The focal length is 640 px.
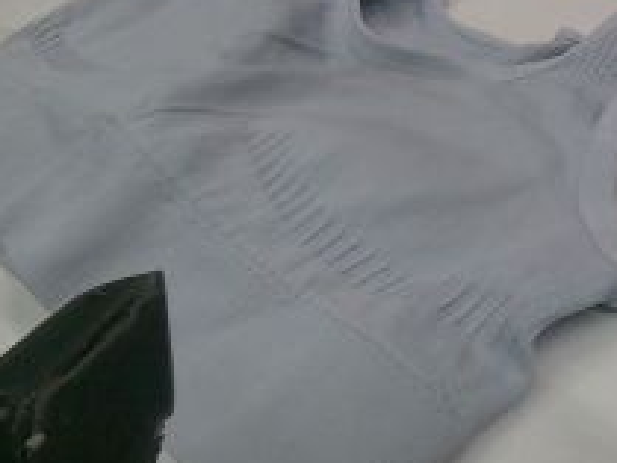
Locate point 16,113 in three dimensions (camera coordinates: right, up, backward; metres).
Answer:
(-0.119, 0.048, -0.281)

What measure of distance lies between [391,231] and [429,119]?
0.244 ft

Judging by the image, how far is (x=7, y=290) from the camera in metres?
0.228

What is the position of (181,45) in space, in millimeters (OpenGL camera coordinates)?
(-56, 83, -300)

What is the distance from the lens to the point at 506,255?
7.66 inches

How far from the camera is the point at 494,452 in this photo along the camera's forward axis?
0.156 meters

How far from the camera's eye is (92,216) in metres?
0.219

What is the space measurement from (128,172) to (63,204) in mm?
26

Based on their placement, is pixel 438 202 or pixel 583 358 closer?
pixel 583 358

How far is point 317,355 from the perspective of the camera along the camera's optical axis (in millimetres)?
174

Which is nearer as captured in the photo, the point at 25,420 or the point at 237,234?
the point at 25,420

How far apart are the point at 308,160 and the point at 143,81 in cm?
8.6

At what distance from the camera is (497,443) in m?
0.158

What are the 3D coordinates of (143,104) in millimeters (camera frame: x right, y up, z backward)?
(-62, 48, -256)

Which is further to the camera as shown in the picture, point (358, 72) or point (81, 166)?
point (358, 72)

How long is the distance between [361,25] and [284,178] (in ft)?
0.427

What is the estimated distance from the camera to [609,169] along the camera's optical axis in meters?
0.226

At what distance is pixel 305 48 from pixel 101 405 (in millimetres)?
254

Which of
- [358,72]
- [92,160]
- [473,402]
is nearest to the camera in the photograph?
[473,402]

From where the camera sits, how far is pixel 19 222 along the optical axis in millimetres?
241

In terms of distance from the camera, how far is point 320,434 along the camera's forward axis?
154mm

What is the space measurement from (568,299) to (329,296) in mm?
69

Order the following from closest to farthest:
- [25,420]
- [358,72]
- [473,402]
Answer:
[25,420]
[473,402]
[358,72]
